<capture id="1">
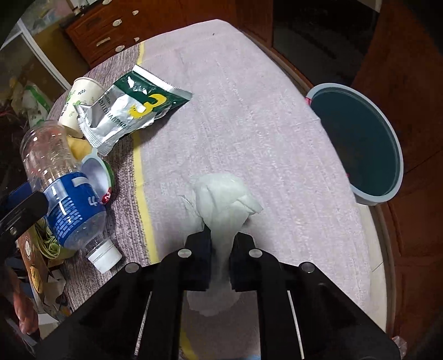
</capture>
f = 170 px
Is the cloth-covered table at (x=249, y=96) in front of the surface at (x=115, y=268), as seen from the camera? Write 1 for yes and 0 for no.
0
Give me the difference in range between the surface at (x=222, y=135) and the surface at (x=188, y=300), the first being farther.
4.9 cm
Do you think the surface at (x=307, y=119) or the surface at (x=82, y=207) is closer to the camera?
the surface at (x=82, y=207)
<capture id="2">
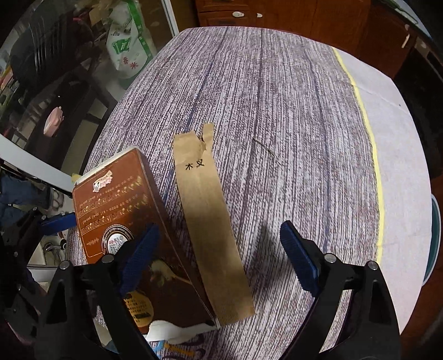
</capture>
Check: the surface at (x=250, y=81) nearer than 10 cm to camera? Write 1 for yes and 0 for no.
0
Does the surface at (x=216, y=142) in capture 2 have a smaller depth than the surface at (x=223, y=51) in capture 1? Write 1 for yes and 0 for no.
1
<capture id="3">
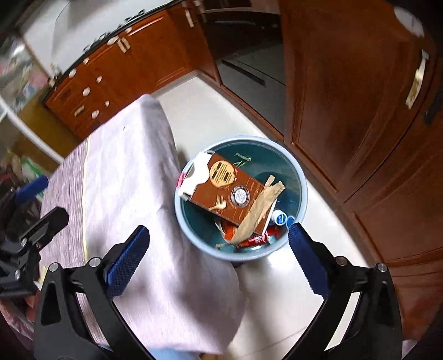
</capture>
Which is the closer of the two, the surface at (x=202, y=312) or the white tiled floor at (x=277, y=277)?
the surface at (x=202, y=312)
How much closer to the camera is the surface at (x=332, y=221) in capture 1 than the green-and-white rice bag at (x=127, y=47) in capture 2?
50.4 cm
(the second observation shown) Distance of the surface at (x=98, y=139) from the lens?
20.4 cm
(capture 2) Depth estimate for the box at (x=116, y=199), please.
13.7 cm
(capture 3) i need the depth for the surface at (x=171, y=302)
17.5 cm
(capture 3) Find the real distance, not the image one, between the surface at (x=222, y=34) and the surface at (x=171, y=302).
87.8 cm
